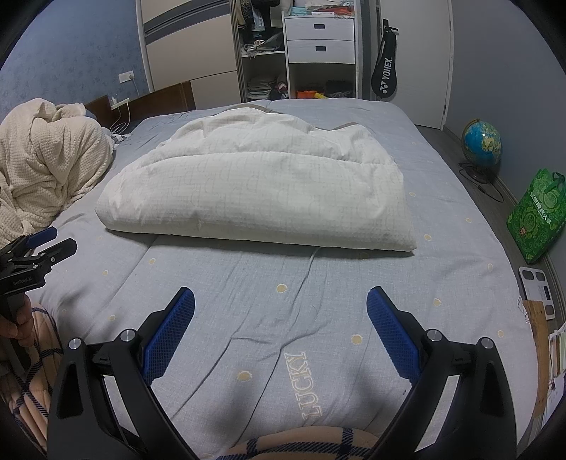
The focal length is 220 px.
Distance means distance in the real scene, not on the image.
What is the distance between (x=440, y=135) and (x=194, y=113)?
2164 millimetres

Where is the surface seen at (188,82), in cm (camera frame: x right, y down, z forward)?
(-58.3, -93.9, 104.2)

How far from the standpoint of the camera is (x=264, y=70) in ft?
5.255

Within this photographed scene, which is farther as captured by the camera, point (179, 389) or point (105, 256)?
point (105, 256)

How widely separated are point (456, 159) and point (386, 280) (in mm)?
1702

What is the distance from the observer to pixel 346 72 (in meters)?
1.550

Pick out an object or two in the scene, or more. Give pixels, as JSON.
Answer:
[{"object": "green bag", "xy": [538, 219]}, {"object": "scale", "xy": [536, 283]}, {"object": "globe", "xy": [483, 142]}]

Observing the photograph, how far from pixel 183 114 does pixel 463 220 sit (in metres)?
1.367

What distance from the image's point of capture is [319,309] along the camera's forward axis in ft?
0.749

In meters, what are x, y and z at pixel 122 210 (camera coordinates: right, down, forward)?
(-0.275, -0.036, 0.303)

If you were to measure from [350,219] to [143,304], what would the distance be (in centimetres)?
29.4

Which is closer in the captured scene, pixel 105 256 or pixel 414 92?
pixel 105 256

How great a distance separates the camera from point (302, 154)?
28.2cm

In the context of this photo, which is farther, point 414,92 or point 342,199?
point 414,92

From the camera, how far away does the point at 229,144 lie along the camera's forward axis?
0.970 feet

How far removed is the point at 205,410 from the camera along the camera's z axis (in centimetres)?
14.7

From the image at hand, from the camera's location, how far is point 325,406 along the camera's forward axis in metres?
0.148

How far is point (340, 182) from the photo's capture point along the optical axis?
0.259 meters
